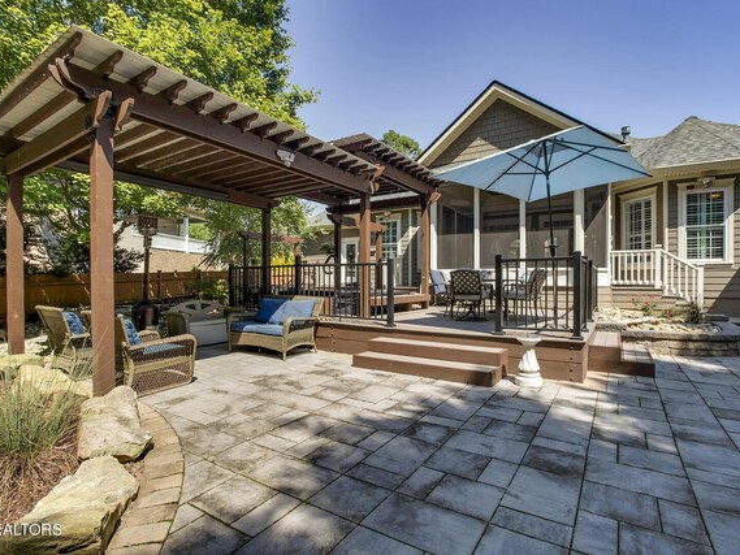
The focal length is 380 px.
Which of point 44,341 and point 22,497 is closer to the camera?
point 22,497

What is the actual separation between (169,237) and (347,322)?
13.0 m

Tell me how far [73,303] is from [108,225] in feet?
27.0

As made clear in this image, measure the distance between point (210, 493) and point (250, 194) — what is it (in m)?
6.61

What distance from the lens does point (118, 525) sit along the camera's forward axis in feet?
6.12

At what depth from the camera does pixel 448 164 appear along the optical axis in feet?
36.5

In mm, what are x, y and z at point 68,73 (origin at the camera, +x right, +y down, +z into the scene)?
(-2456, -1661, 3048)

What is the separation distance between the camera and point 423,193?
862cm

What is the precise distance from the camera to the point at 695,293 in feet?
26.8

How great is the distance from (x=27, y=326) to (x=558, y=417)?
34.2ft

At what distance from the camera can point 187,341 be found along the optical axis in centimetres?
426

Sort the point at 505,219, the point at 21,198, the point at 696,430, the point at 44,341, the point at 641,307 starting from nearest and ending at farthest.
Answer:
the point at 696,430
the point at 21,198
the point at 44,341
the point at 641,307
the point at 505,219

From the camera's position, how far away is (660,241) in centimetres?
928

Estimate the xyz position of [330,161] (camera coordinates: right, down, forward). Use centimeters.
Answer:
(-62, -182, 603)

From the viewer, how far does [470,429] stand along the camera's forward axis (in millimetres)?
3151

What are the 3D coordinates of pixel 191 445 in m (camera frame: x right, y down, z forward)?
(-1.32, 1.24, 2.80)

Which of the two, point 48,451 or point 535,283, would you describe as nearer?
point 48,451

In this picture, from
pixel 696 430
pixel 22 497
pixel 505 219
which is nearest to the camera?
pixel 22 497

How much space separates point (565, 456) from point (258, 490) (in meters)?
2.05

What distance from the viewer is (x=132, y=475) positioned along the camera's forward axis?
7.63 ft

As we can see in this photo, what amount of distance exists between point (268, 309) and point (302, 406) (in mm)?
2859

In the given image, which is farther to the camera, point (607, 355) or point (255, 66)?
point (255, 66)

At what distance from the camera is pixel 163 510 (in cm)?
200
